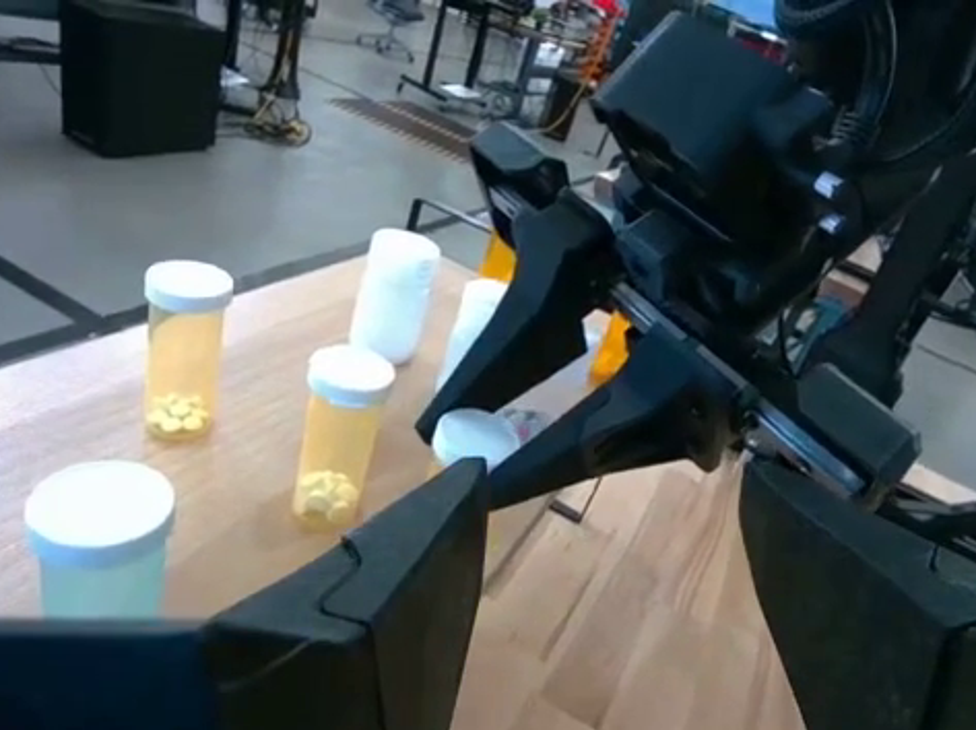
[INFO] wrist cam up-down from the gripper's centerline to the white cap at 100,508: Down: 1.8 centimeters
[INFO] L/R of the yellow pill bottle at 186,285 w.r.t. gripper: Left
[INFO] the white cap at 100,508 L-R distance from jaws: Left: 10.7 centimeters
